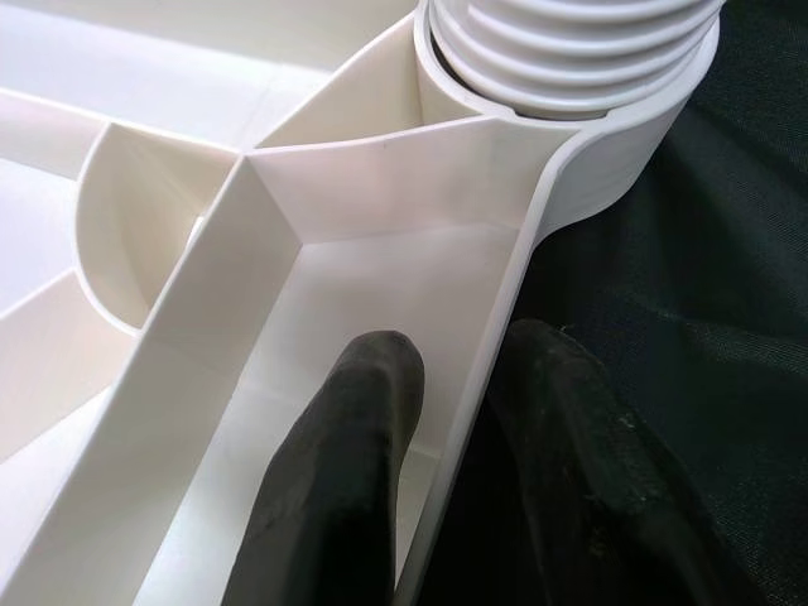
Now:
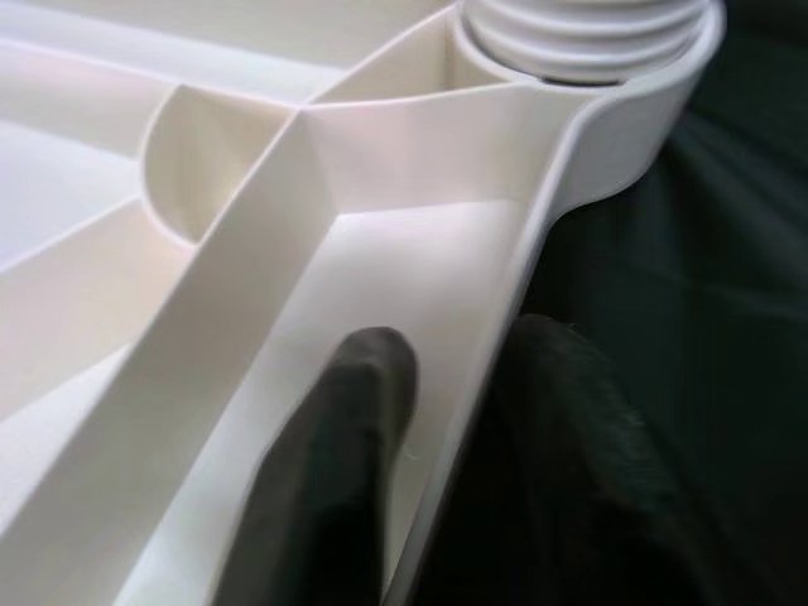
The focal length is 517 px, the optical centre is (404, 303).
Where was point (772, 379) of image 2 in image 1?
[773, 419]
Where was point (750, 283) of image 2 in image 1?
[749, 308]
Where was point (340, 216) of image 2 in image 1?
[306, 246]
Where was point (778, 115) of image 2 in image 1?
[778, 106]
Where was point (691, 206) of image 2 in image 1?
[683, 220]
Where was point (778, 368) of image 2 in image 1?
[779, 405]
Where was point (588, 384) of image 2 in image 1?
on the gripper
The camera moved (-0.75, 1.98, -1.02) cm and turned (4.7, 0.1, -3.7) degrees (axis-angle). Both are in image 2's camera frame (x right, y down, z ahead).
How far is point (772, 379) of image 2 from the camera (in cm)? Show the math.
Same point in image 1: (773, 419)
Lens distortion: small
Corrected for the turn = (773, 419) rotated by (-4.7, -0.1, 3.7) degrees = (771, 489)
Parallax in y = 489 - 379 = 110 px
Pixels from centre = 489 - 303 = 186 px
Depth = (focal length × move down - pixels from centre × move ahead) / parallax = (517 × 1.98 - 186 × (-1.02)) / 110 = (1023.66 - (-189.72)) / 110 = 1213.38 / 110 = 11.0 cm
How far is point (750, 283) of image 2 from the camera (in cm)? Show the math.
Same point in image 1: (749, 308)
Lens distortion: small
Corrected for the turn = (749, 308) rotated by (-4.7, -0.1, 3.7) degrees = (747, 373)
Parallax in y = 373 - 283 = 90 px
Pixels from centre = 373 - 303 = 70 px
Depth = (focal length × move down - pixels from centre × move ahead) / parallax = (517 × 1.98 - 70 × (-1.02)) / 90 = (1023.66 - (-71.4)) / 90 = 1095.06 / 90 = 12.2 cm
